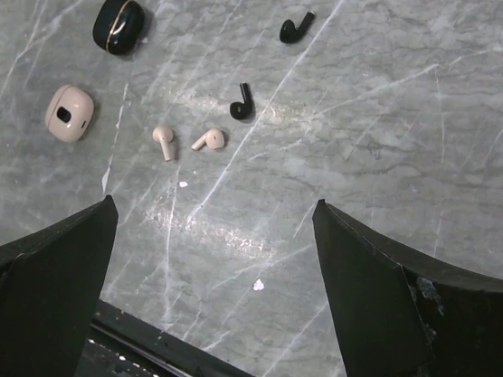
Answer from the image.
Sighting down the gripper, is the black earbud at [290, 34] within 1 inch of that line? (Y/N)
N
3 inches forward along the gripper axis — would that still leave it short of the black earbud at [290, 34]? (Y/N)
Y
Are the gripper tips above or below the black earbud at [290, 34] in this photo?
below
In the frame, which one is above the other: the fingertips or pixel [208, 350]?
the fingertips
